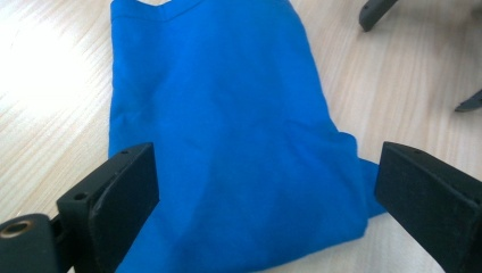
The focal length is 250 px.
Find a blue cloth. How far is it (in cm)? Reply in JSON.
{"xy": [266, 181], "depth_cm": 13.7}
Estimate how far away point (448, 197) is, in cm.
6.4
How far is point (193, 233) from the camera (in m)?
0.126
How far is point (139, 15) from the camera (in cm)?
20.0
